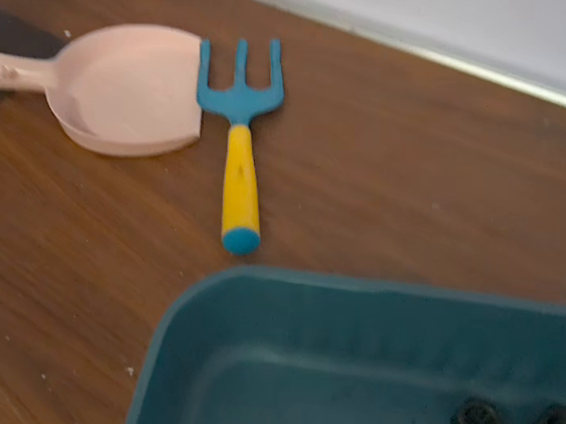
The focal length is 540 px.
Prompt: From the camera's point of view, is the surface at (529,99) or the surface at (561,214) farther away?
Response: the surface at (529,99)

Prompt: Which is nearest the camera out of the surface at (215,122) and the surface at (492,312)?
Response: the surface at (492,312)

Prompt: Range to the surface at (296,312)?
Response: 29.1cm

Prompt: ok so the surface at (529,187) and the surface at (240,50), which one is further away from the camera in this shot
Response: the surface at (240,50)

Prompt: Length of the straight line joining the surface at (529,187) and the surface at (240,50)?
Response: 25.0cm

